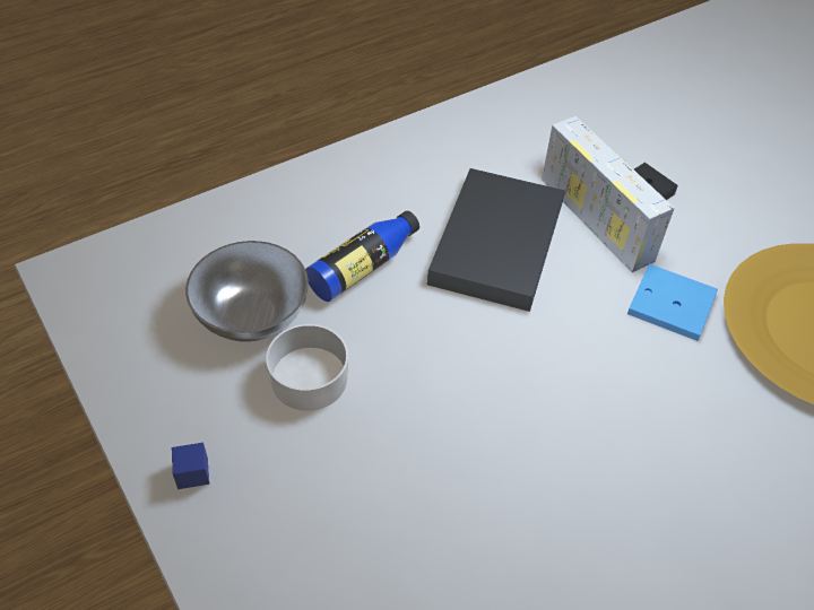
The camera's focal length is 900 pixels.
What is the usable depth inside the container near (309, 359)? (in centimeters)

4

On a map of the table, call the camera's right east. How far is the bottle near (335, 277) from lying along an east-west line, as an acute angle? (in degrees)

45

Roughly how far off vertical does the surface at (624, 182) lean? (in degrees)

90

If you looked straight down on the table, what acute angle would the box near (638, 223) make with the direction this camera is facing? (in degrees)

32

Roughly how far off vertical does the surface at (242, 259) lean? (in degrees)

26

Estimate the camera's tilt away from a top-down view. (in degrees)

39

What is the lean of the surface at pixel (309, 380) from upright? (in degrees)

90

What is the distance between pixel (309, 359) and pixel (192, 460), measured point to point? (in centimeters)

18

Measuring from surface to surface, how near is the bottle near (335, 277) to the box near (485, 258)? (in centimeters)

3

